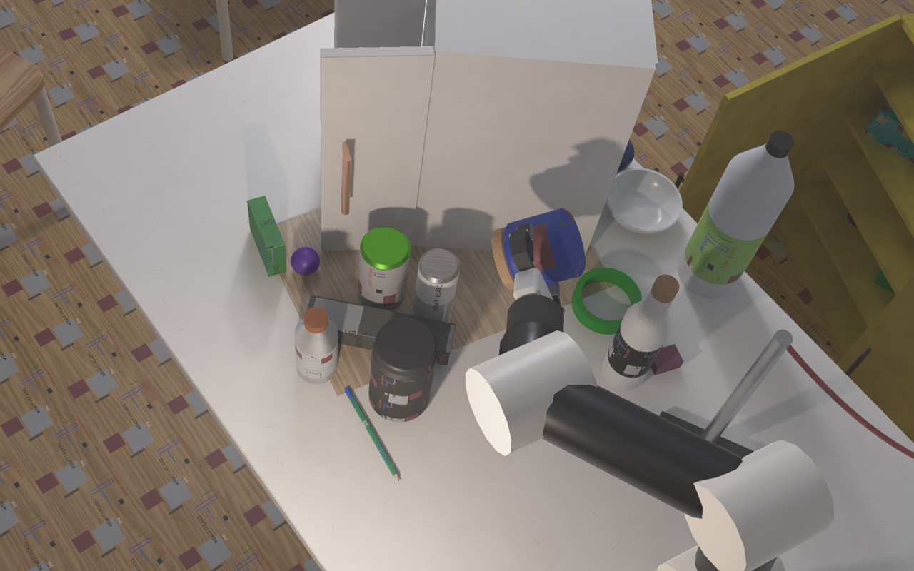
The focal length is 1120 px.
> What's the distance to the box at pixel 267,235 from the camera position? No need to be exact.
around 1.5 meters
> depth from camera for the bottle at pixel 316,347
No need to be exact.
around 1.4 meters
> Distance of the bottle at pixel 316,347 relative to the ball at pixel 305,260? No need to be exact.
around 0.2 meters
